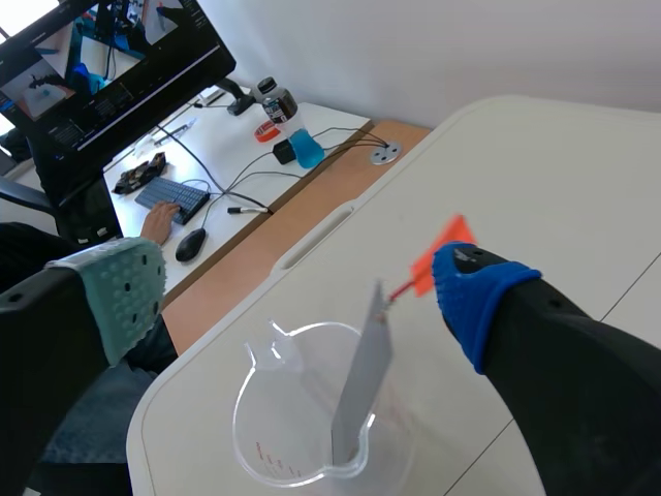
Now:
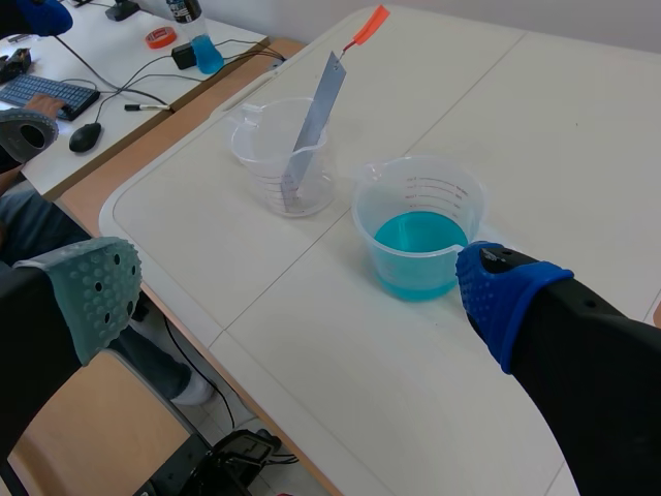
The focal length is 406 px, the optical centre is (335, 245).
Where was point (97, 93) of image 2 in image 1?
[207, 195]
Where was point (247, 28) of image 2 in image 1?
[350, 111]
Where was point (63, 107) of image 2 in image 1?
[179, 211]
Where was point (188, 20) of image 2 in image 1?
[283, 120]
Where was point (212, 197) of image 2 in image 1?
[251, 417]
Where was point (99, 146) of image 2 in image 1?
[202, 254]
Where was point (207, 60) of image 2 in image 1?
[306, 154]
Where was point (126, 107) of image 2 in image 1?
[229, 211]
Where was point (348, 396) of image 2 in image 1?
out of view
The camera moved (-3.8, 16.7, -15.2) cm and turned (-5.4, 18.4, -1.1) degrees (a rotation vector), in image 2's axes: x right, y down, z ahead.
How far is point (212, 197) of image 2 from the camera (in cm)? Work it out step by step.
In image 1: (251, 417)
Lens distortion: small
Without the rotation = (251, 417) rotated by (5.4, -18.4, 1.1) degrees = (103, 389)
Shift in y = 389 - 197 = 192 px
Pixels from centre = 389 - 245 = 144 px
Depth = (focal length × move down - pixels from centre × move ahead) / shift = (406 × 16.7 - 144 × (-15.2)) / 192 = (6780.2 - (-2188.8)) / 192 = 8969 / 192 = 46.7 cm
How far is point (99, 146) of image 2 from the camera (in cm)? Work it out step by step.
In image 1: (202, 254)
Lens distortion: small
Without the rotation = (202, 254) rotated by (5.4, -18.4, 1.1) degrees = (34, 209)
Shift in x = 34 - 99 = -65 px
Pixels from centre = 34 - 335 = -301 px
Depth = (focal length × move right - pixels from centre × move ahead) / shift = (406 × (-3.8) - (-301) × (-15.2)) / (-65) = (-1542.8 - 4575.2) / (-65) = -6118 / (-65) = 94.1 cm
